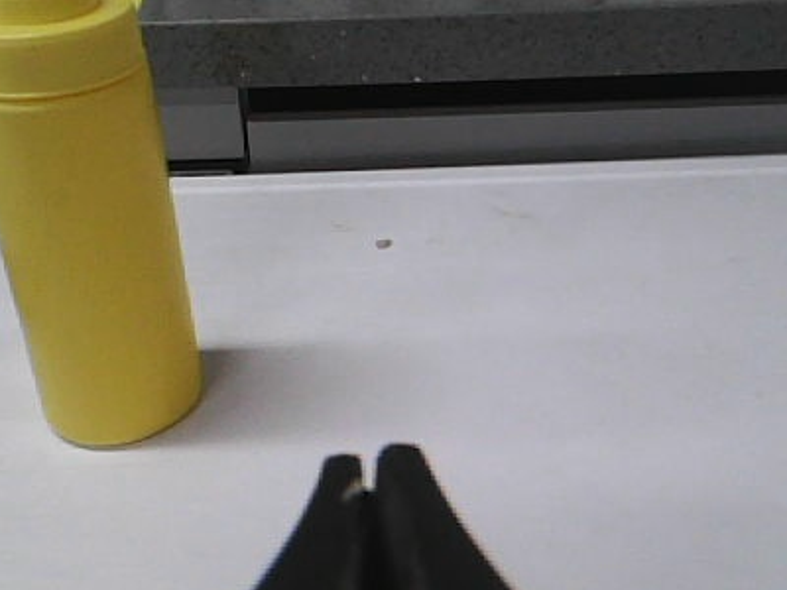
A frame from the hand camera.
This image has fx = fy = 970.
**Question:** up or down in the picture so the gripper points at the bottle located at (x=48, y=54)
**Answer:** Up

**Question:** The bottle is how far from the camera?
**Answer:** ~0.30 m

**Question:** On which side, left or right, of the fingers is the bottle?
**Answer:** Left

